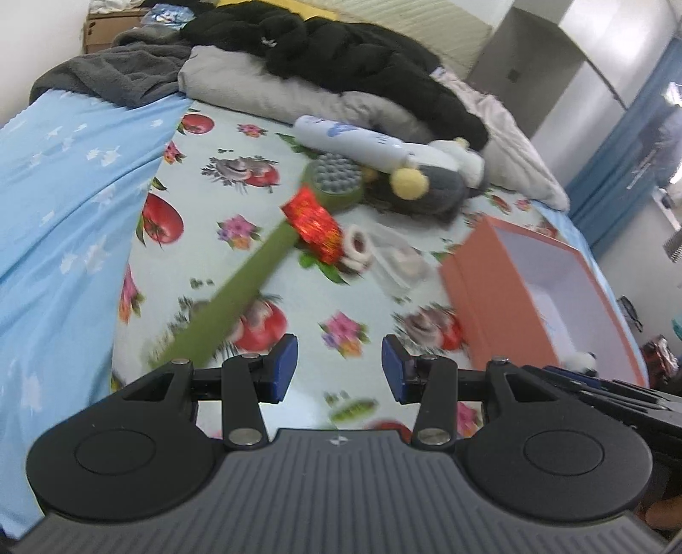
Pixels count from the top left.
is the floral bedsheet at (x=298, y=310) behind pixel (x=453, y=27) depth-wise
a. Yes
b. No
b

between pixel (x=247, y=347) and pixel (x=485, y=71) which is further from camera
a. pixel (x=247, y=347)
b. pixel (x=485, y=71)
b

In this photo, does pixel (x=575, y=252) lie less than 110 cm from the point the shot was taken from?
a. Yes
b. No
a

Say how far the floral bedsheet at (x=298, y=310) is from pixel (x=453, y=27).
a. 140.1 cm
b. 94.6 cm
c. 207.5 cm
c

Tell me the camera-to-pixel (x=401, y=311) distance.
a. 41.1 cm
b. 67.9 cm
a

